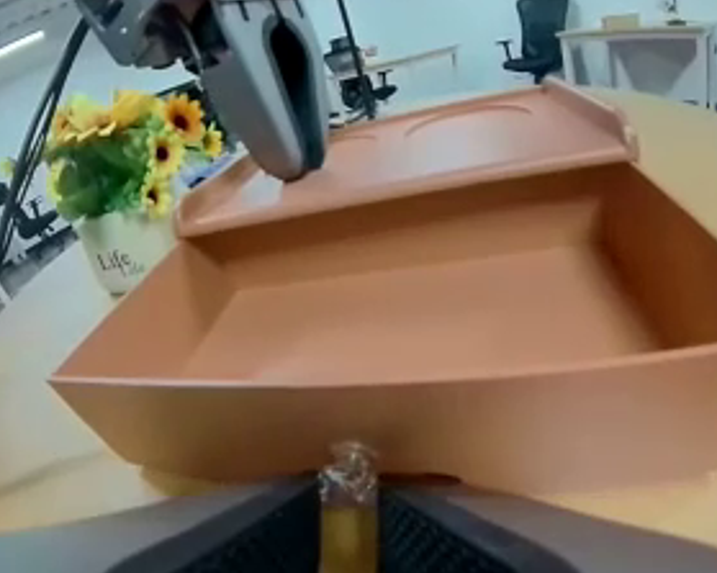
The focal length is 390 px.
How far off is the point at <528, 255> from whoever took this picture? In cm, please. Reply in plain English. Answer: Measured from the camera, the point at <528, 255> is 21 cm away.
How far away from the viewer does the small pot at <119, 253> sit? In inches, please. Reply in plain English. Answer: The range from the camera to the small pot at <119, 253> is 12 in.
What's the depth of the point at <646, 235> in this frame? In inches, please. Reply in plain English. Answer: The distance between the lens and the point at <646, 235> is 6 in.
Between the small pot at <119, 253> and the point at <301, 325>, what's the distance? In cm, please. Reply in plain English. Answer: The small pot at <119, 253> and the point at <301, 325> sit about 20 cm from each other.
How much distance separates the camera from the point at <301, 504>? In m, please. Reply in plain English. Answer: The camera is separated from the point at <301, 504> by 0.10 m.
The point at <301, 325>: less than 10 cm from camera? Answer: no
